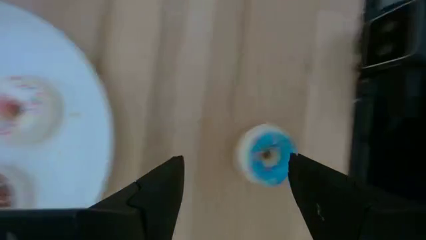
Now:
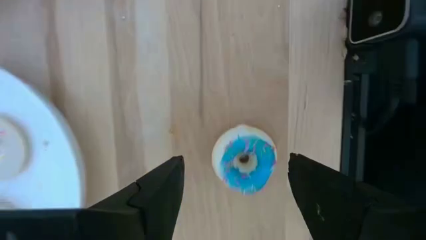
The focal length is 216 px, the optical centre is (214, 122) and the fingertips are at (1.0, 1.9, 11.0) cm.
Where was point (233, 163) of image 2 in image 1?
[257, 157]
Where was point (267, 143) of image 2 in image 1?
[289, 142]
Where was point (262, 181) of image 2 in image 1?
[283, 175]
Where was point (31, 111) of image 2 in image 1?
[72, 80]
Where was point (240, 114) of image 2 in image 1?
[265, 114]
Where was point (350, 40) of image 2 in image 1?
[364, 64]
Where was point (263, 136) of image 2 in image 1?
[285, 135]
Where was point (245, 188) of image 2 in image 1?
[267, 180]
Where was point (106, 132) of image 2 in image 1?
[138, 113]
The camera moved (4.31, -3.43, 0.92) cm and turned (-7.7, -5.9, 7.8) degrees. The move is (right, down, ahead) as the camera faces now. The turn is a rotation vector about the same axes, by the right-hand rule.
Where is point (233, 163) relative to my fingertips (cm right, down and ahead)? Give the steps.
Same point in image 1: (257, 157)
Lens distortion: small
Without the rotation = (257, 157) rotated by (7.7, 5.9, -7.8) degrees = (283, 121)
Disparity in x = 283 − 233 = 50 px
Pixels from centre = 283 − 214 = 69 px
Depth = (focal length × move right − pixels from centre × move ahead) ÷ disparity = (216 × 4.31 − 69 × 0.92) ÷ 50 = (930.96 − 63.48) ÷ 50 = 867.48 ÷ 50 = 17.3 cm
Right of the camera = (x − centre x) × depth ÷ focal length = (233 − 214) × 17.3 ÷ 216 = 1.5 cm
Down from the camera = (y − centre y) × depth ÷ focal length = (163 − 122) × 17.3 ÷ 216 = 3.3 cm
Offset = (right, down, depth) − fingertips = (1.5, 3.3, 17.3) − (1.0, 1.9, 11.0) = (0.5, 1.4, 6.3) cm
If I closed now, would that point be between the fingertips? no
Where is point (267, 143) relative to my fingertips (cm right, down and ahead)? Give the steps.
Same point in image 1: (289, 142)
Lens distortion: small
Without the rotation = (289, 142) rotated by (7.7, 5.9, -7.8) degrees = (315, 101)
Disparity in x = 315 − 267 = 48 px
Pixels from centre = 315 − 214 = 101 px
Depth = (focal length × move right − pixels from centre × move ahead) ÷ disparity = (216 × 4.31 − 101 × 0.92) ÷ 48 = (930.96 − 92.92) ÷ 48 = 838.04 ÷ 48 = 17.5 cm
Right of the camera = (x − centre x) × depth ÷ focal length = (267 − 214) × 17.5 ÷ 216 = 4.3 cm
Down from the camera = (y − centre y) × depth ÷ focal length = (143 − 122) × 17.5 ÷ 216 = 1.7 cm
Offset = (right, down, depth) − fingertips = (4.3, 1.7, 17.5) − (1.0, 1.9, 11.0) = (3.3, -0.2, 6.5) cm
If I closed now, would that point be between the fingertips? no
